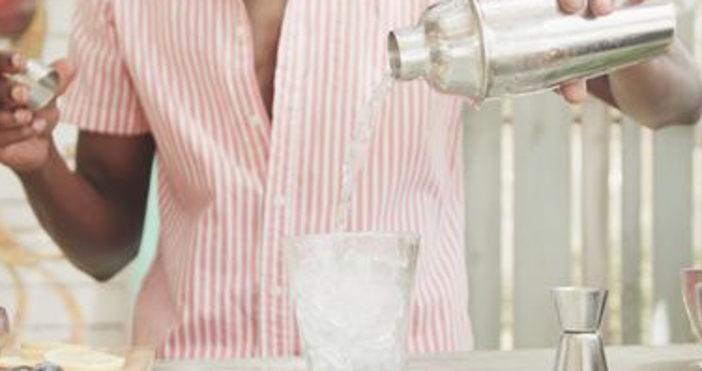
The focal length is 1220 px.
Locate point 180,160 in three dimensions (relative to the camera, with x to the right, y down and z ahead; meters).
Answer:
(-0.27, -0.04, 1.96)

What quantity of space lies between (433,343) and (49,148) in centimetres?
67

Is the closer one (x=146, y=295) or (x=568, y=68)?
(x=568, y=68)

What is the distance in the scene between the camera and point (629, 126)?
3349 millimetres

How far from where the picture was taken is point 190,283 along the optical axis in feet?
6.42

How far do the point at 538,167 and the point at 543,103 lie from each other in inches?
6.8

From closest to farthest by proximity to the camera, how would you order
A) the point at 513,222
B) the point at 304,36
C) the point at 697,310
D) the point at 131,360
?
the point at 697,310
the point at 131,360
the point at 304,36
the point at 513,222

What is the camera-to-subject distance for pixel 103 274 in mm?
2326

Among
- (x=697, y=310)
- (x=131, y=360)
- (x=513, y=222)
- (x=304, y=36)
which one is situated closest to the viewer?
(x=697, y=310)

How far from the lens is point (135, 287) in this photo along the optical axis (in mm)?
3580

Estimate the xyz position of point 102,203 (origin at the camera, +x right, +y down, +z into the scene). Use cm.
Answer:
(-44, 3, 217)

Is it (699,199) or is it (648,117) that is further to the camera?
(699,199)

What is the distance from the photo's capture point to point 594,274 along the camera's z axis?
336 cm

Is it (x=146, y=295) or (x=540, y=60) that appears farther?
(x=146, y=295)

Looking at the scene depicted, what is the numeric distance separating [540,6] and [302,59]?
2.53 ft

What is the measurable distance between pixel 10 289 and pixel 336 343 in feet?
8.81

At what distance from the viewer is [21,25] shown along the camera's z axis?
3627 millimetres

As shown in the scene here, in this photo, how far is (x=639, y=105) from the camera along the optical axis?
6.54 ft

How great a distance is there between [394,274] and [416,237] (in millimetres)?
44

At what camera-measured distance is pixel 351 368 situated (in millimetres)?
1106

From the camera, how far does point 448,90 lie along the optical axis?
117cm

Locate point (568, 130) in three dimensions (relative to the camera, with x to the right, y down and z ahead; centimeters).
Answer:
(59, -15, 333)

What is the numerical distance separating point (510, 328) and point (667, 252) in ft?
1.60
